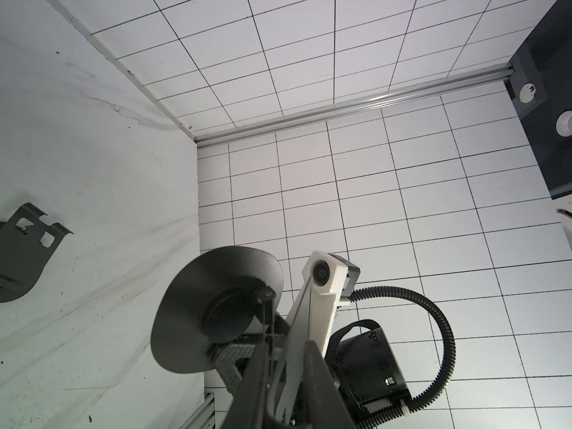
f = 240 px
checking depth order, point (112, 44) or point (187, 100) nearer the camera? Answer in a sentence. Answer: It looks like point (112, 44) is nearer.
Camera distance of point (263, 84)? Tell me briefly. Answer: 0.621 metres, roughly.
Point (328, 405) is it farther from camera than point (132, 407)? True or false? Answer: False.
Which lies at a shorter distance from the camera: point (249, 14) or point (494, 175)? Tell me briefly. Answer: Point (249, 14).
